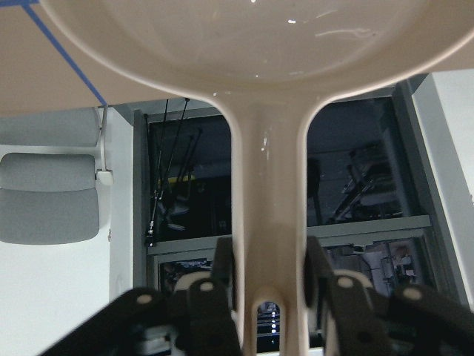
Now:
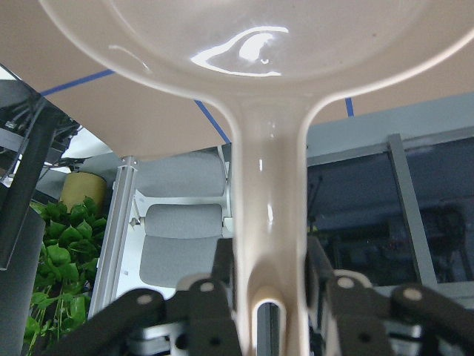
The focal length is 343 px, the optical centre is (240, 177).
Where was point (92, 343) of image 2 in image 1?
on the gripper
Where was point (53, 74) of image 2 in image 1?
out of view
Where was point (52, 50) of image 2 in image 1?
out of view
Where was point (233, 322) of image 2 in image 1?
on the gripper
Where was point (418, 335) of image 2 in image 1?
on the gripper
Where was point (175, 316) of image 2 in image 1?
on the gripper
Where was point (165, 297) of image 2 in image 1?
on the gripper
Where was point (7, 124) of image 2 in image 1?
out of view
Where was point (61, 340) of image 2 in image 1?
on the gripper
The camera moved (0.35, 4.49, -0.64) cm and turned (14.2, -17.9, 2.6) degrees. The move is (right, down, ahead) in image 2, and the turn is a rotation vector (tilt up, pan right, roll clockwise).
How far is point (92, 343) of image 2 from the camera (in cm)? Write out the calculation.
In image 1: it moves with the camera, so can't triangulate
Depth ≈ 8.3 cm
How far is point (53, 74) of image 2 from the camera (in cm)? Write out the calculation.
In image 1: out of view, so can't triangulate
Depth ≈ 56.8 cm
